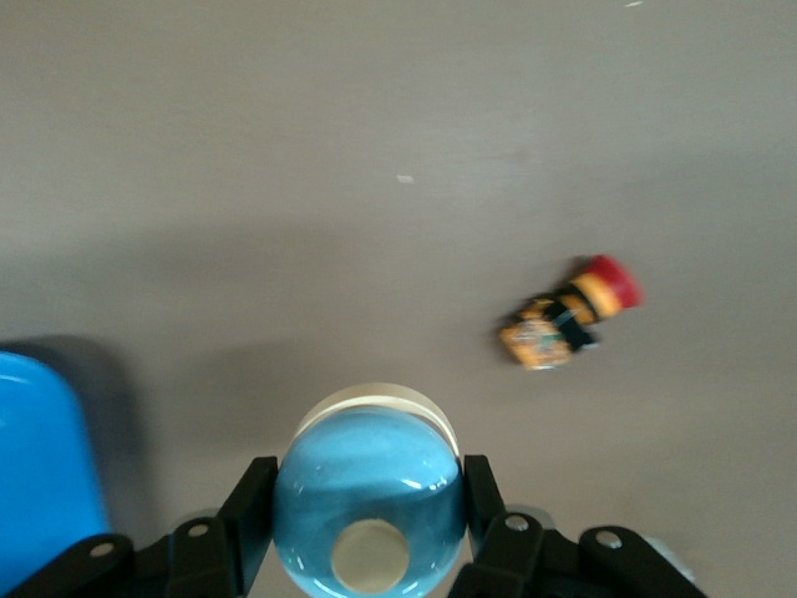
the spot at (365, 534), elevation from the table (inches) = 7.0
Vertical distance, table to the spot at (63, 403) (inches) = 0.9
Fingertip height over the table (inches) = 5.3
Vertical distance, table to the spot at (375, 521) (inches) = 7.0
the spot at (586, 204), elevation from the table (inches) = 0.0
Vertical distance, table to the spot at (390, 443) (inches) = 6.5
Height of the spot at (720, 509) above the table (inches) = 0.0
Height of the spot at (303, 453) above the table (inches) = 6.2
